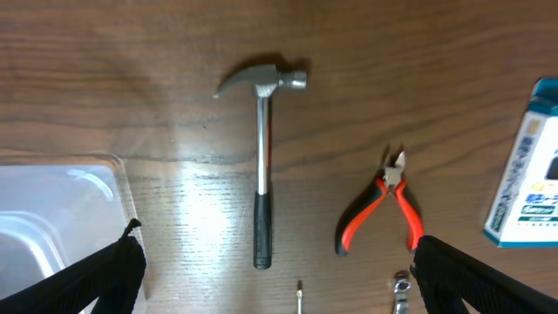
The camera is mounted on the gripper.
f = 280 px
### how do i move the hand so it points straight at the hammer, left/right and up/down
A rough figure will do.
The offset is 8mm to the left and 38mm up.

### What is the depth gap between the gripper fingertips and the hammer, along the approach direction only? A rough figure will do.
130mm from the fingertips.

